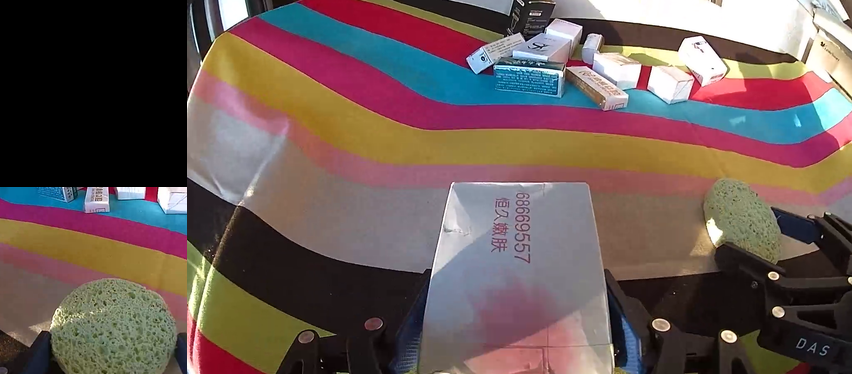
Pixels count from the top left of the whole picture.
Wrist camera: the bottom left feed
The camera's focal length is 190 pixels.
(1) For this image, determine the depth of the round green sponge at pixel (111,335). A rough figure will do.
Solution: about 105 mm
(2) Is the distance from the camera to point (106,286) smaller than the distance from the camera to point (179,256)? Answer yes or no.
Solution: yes
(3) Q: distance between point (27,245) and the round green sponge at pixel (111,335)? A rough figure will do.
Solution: about 131 mm
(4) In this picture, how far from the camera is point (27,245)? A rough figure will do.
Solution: about 185 mm
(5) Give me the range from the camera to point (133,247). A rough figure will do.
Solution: about 171 mm
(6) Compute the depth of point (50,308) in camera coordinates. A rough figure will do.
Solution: about 135 mm
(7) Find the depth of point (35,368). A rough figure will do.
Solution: about 84 mm
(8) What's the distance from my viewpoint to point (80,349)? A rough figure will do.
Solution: about 103 mm
